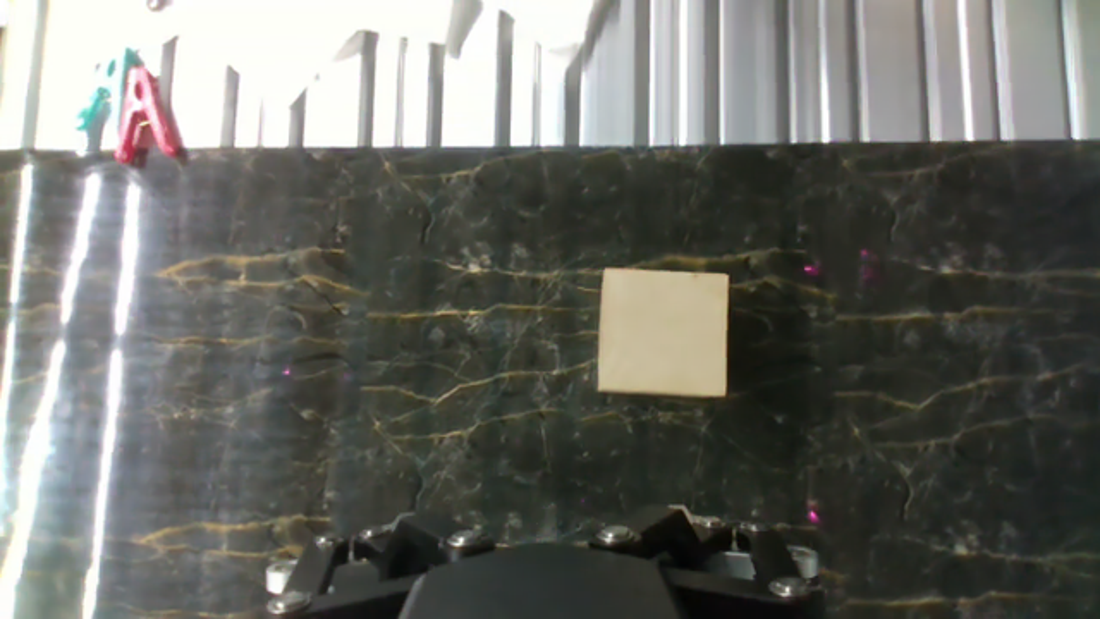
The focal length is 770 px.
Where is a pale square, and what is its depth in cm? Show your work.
Pixel: (664, 332)
Opposite edges: (598, 329), (727, 336)
Span in the image = sqrt((727 - 598)**2 + (336 - 329)**2) = 129 px
True span ~ 6.1 cm
Distance from the camera = focal length * true span / span in the image = 770 * 6.1 / 129 = 36.4 cm
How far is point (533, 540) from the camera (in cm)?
41.5
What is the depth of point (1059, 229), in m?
0.426
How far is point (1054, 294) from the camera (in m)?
0.421
